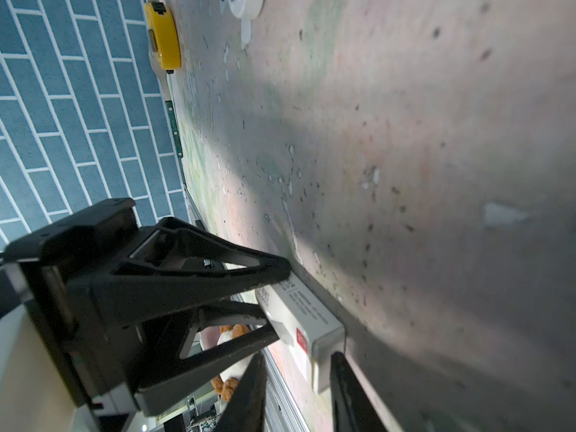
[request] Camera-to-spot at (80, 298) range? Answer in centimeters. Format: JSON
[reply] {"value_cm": 8.7}
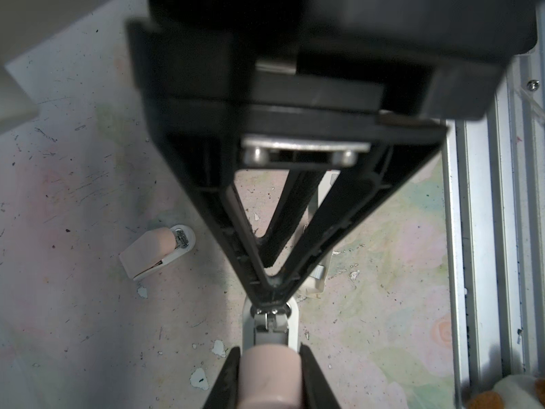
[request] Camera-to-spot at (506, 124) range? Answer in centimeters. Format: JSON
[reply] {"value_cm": 23.0}
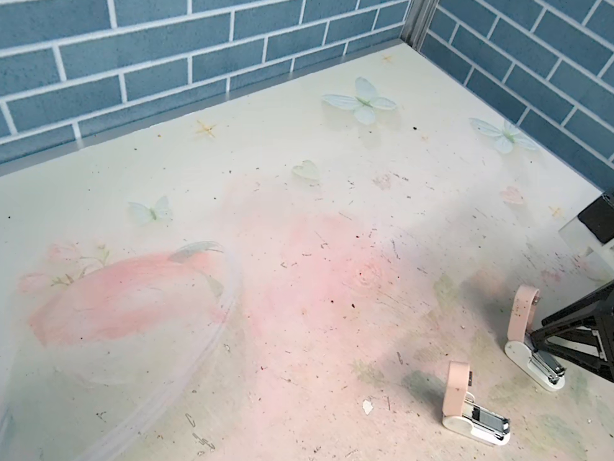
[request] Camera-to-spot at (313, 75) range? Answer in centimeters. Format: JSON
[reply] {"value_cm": 67.9}
